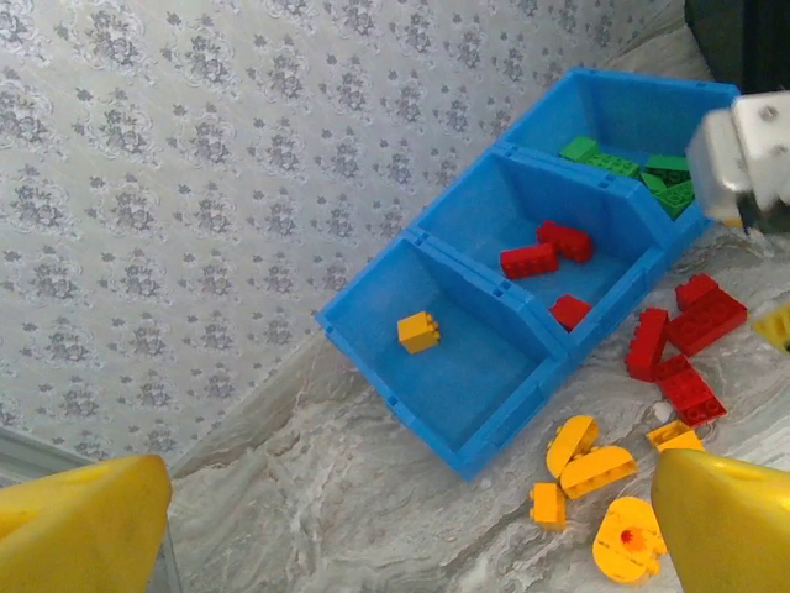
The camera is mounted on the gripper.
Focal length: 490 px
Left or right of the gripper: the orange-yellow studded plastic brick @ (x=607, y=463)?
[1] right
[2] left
[1] right
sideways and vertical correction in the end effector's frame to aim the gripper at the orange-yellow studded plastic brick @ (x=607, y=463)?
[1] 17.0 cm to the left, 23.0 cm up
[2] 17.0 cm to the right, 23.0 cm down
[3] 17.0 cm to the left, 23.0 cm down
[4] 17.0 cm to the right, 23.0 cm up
[2] 17.0 cm to the right, 23.0 cm down
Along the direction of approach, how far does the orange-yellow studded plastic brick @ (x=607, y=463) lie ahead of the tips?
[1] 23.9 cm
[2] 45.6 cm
[1] 23.9 cm
